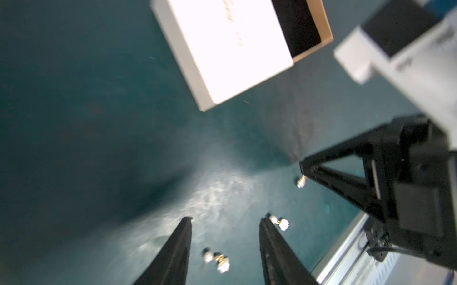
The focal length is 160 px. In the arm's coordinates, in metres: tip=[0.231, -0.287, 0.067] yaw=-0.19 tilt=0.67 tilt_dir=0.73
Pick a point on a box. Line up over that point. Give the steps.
Box: pixel (235, 42)
Where the gripper would land: (198, 199)
Error right in the image ≈ 0.019 m
Error up in the image ≈ 0.123 m
Image right, in the arm's axes = (cos(yaw), sin(yaw)) = (cos(-0.19), sin(-0.19)) = (0.982, -0.189)
Image up, in the arm's axes = (-sin(yaw), cos(yaw)) = (0.189, 0.982)
Move = error right * image right + error up * image up = 0.019 * (0.982, -0.189) + 0.123 * (0.189, 0.982) = (0.042, 0.117) m
Goal = tip + move = (0.231, -0.287) + (0.042, 0.117) = (0.273, -0.170) m
Length of the move = sqrt(0.042^2 + 0.117^2) = 0.124 m
Lined up before the move (within 0.02 m)? 0.124 >= 0.02, so no
